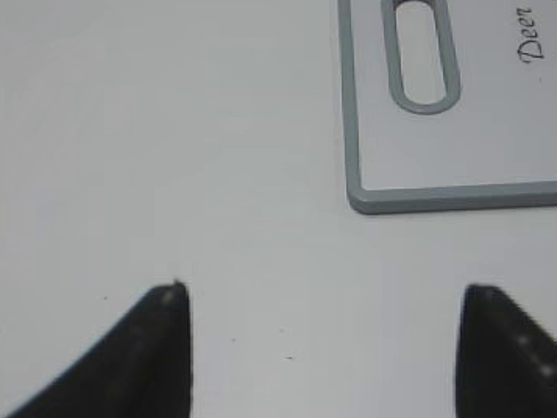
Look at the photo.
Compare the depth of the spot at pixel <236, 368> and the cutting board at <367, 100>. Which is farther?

cutting board at <367, 100>

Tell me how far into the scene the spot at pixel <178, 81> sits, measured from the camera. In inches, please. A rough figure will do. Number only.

18

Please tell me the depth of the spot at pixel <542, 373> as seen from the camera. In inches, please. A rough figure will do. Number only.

4

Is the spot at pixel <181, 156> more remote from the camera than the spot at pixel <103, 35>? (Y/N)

N

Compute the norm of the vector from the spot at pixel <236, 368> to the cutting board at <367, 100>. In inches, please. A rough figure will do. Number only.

7

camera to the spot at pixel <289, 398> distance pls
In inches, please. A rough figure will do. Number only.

14

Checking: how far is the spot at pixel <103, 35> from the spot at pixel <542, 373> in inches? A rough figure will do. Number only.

18

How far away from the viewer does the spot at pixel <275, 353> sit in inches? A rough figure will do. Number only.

14

